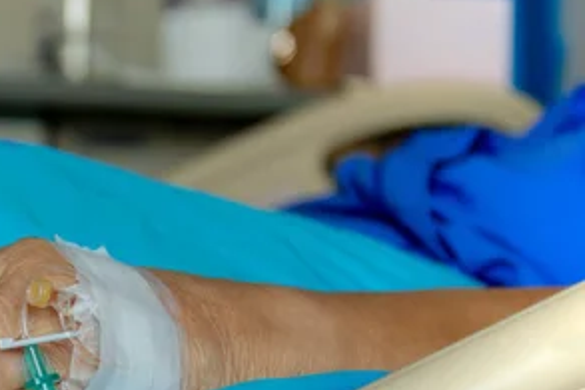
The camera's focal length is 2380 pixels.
1. what is distance of the tissue box at (434, 35) to the camera
(in m) A rough figure will do.
2.5m
2. what is distance of the surface at (396, 229) to the camera
(in m) A rough figure will do.
1.8m
3. what is distance of the white medical tape at (118, 335) to the camera
(in m) A rough figure will do.
1.3m
4. what is distance of the surface at (356, 131) to the camera
(in m) A rough figure will do.
2.1m
5. what is distance of the surface at (362, 125) to the camera
(in m) A rough figure will do.
2.1m
6. what is distance of the surface at (202, 115) to the camera
(in m) A rough figure will do.
2.6m
7. What's the length of the vector from the tissue box at (434, 35) to the surface at (396, 229) (m)? A rough figure will do.
0.8m
